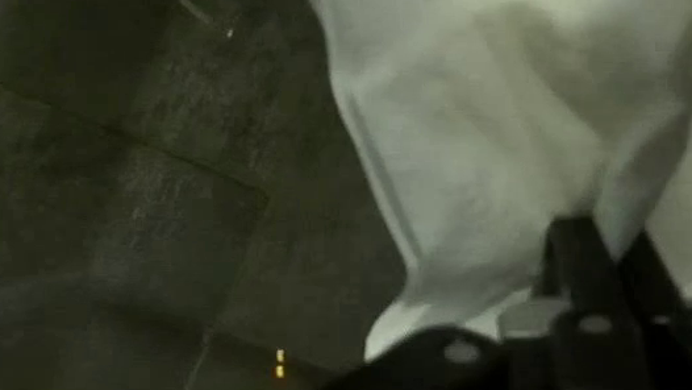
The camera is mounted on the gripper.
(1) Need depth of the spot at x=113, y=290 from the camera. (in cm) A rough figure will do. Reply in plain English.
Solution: The depth of the spot at x=113, y=290 is 98 cm.
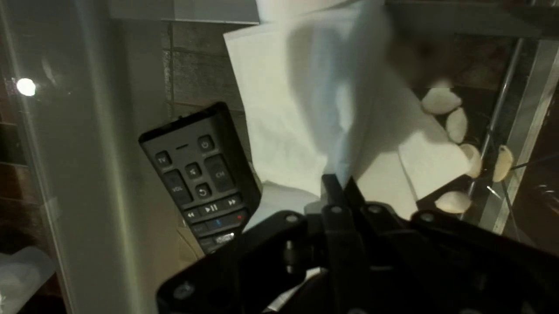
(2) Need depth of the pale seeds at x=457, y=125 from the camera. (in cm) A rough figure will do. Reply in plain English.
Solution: The depth of the pale seeds at x=457, y=125 is 19 cm.
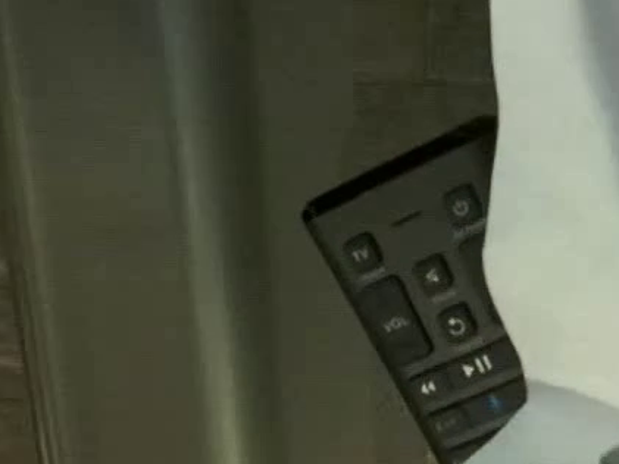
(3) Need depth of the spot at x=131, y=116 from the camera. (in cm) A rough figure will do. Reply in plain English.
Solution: The depth of the spot at x=131, y=116 is 31 cm.
